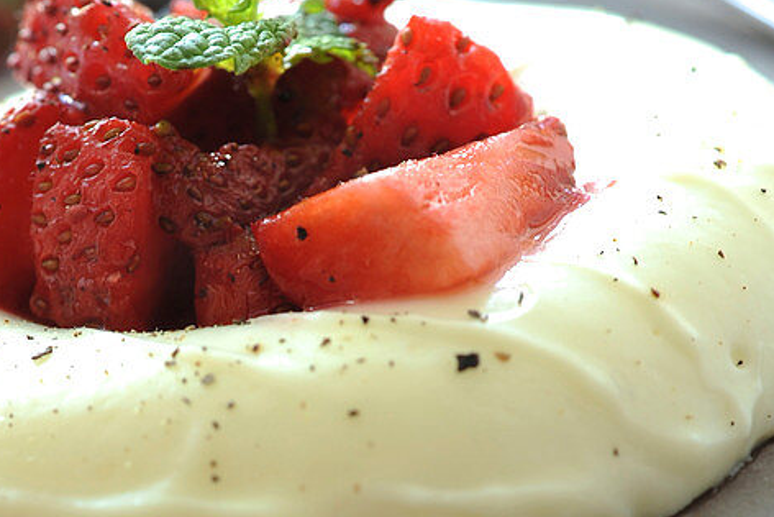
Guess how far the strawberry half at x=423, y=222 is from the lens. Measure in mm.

242 mm.

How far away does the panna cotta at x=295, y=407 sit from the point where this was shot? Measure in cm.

23.4 cm.

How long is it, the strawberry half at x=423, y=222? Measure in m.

0.025 m.

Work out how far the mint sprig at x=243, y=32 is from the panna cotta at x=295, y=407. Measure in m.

0.036 m.

